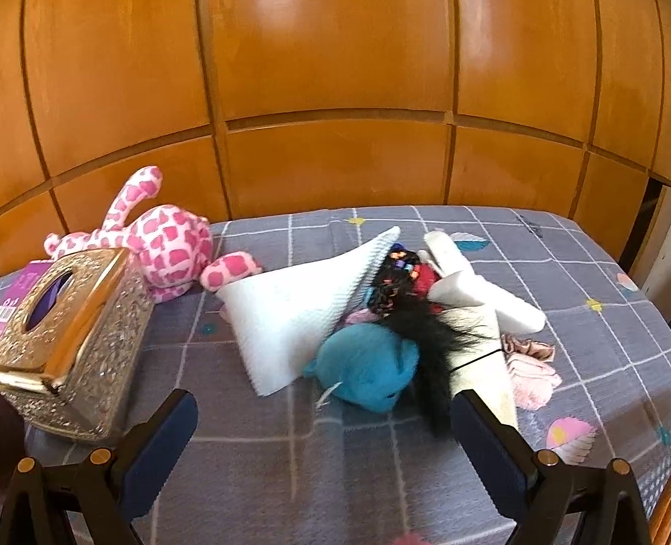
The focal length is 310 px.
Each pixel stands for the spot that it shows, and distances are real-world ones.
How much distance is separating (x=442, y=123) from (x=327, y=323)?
0.42m

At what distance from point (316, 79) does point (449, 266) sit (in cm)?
33.9

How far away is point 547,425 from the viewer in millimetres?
197

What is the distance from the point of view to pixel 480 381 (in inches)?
7.50

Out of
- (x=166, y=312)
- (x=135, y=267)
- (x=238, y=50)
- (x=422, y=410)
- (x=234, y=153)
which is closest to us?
(x=422, y=410)

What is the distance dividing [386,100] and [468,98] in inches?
5.90

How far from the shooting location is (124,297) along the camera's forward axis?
0.755 ft

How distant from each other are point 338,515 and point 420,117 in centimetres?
54.0

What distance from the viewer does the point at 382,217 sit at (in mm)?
475

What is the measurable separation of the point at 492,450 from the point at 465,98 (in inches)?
21.34

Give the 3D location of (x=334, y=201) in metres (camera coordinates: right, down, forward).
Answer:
(-0.001, -0.125, 0.533)

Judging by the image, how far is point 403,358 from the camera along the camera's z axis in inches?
7.53

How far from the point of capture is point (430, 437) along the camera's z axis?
20.4 cm

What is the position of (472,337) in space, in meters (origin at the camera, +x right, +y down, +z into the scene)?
(0.099, 0.045, 0.202)

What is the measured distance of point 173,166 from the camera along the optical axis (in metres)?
0.45

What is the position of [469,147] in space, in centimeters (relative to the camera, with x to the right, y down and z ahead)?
(24.5, -23.2, 49.2)

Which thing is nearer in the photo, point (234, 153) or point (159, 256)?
point (159, 256)

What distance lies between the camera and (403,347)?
0.20 m

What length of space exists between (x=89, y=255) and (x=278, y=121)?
343mm

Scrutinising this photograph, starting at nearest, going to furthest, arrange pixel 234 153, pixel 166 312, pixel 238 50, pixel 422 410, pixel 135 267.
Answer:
pixel 422 410, pixel 135 267, pixel 166 312, pixel 238 50, pixel 234 153

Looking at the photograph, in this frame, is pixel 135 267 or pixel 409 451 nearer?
pixel 409 451

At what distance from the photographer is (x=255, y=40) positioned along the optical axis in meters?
0.35
